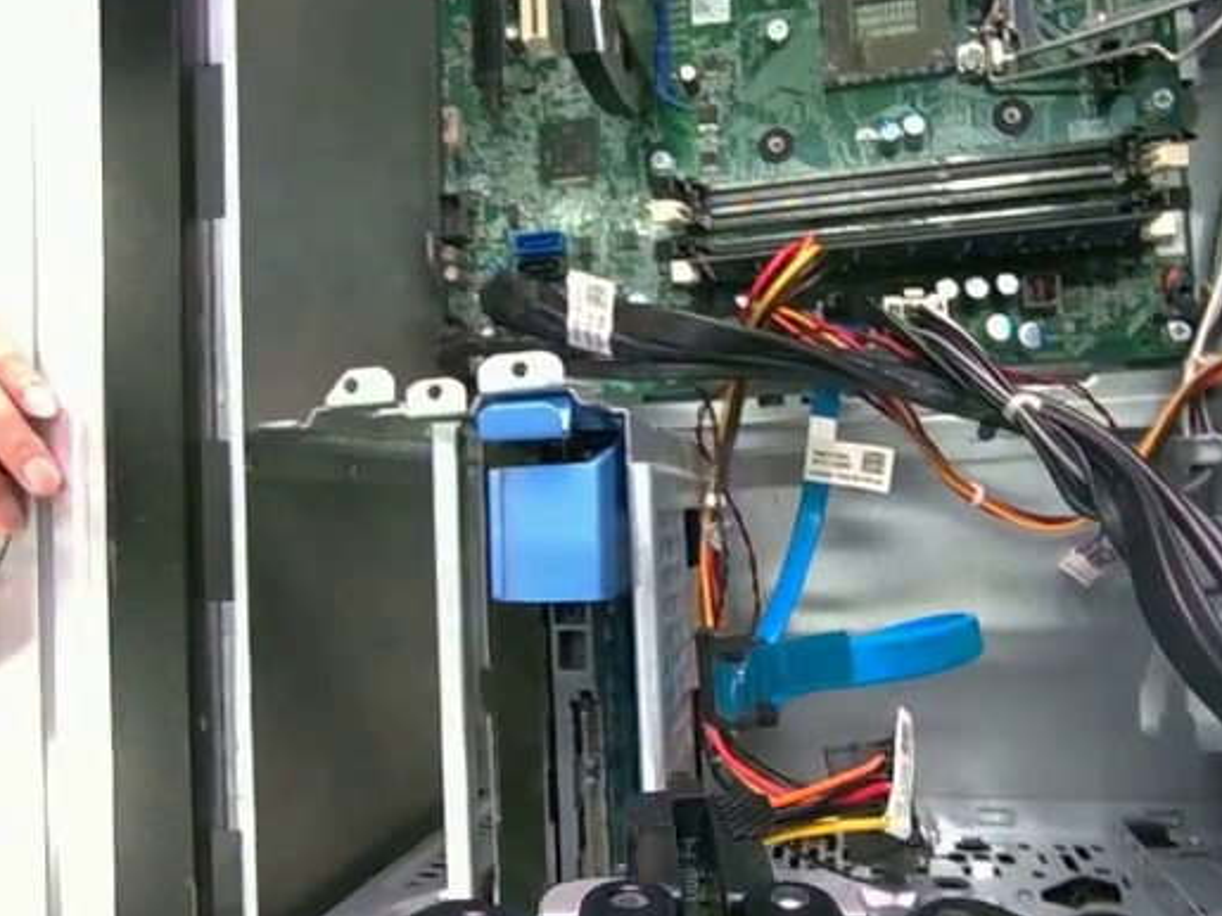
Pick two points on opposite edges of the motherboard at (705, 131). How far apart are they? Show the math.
Real size ≈ 24.3 cm
Edge pixels: (442, 131), (1187, 131)
Size in the image = 1187 − 442 = 745 px
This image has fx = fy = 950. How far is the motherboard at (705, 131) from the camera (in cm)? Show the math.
Depth = focal length × real size / size in the image = 950 × 24.3 / 745 = 31.0 cm
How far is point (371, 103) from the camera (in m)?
0.279
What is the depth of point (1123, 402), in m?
0.293
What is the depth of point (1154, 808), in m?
0.296
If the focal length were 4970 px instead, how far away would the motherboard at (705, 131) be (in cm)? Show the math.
Depth = focal length × real size / size in the image = 4970 × 24.3 / 745 = 162.1 cm
